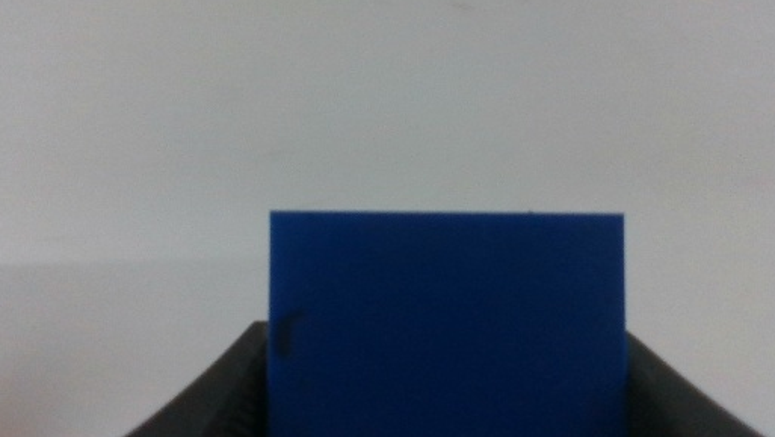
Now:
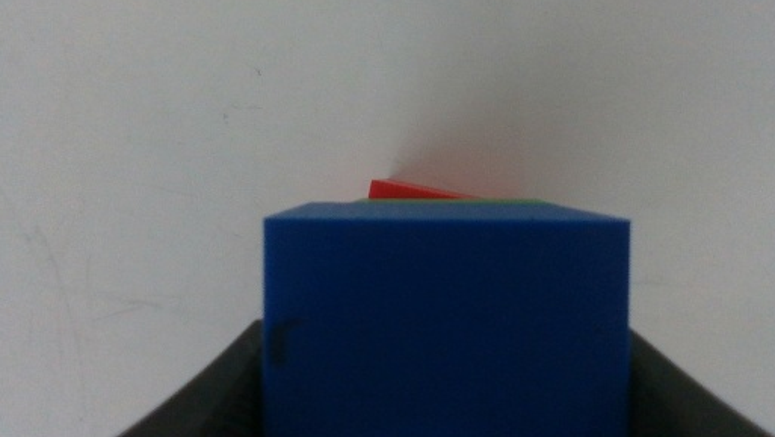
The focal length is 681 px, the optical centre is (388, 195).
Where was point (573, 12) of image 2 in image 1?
[56, 336]
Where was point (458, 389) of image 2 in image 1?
moved
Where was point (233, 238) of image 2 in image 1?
out of view
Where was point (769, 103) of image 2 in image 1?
hidden
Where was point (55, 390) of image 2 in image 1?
out of view
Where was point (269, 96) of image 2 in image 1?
out of view
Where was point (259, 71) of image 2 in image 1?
out of view
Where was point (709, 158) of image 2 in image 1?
out of view
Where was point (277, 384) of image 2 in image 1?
on the gripper
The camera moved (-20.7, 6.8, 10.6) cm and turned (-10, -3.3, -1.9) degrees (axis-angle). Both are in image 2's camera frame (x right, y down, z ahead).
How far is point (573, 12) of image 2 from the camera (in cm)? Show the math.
In image 1: (56, 336)
Lens distortion: small
With the camera's turn undone = (56, 336) rotated by (10, 3.3, 1.9) degrees = (107, 203)
Parallax in x = 107 - 573 = -466 px
Pixels from centre = 107 - 388 = -281 px
Depth = (focal length · move right - pixels from centre · move ahead) / parallax = (681 · (-20.7) - (-281) · 10.6) / (-466) = (-14096.7 - (-2978.6)) / (-466) = -11118.1 / (-466) = 23.9 cm
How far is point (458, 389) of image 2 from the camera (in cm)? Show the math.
In image 1: it moved, so can't triangulate
Depth by eye ≈ 9.8 cm
